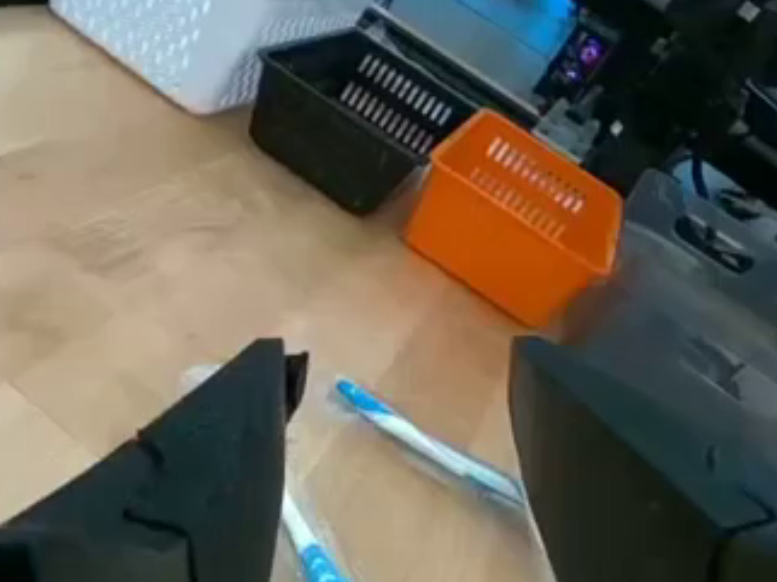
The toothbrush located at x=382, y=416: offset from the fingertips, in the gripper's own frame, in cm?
Right 1.3 cm, down 12.0 cm and forward 16.9 cm
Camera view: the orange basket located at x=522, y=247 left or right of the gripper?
Right
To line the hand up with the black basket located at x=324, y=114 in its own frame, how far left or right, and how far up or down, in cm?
Left 1.0 cm and down 3.2 cm
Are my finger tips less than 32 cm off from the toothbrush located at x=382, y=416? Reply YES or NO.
YES
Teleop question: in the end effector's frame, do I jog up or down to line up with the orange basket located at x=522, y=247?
Down
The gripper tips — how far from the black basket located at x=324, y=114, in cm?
32.3 cm
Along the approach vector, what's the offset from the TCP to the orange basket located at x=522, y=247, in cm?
28.9 cm
